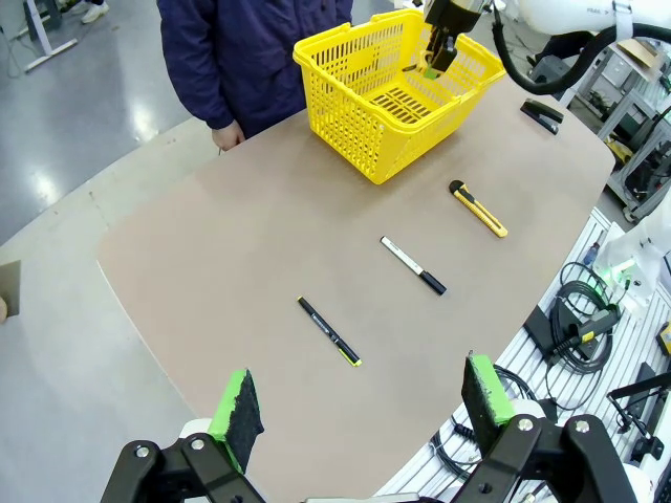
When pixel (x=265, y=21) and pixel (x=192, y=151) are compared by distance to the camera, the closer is pixel (x=265, y=21).
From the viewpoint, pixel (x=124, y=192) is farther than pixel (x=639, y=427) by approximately 1.020 m.
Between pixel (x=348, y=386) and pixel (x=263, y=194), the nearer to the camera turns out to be pixel (x=348, y=386).
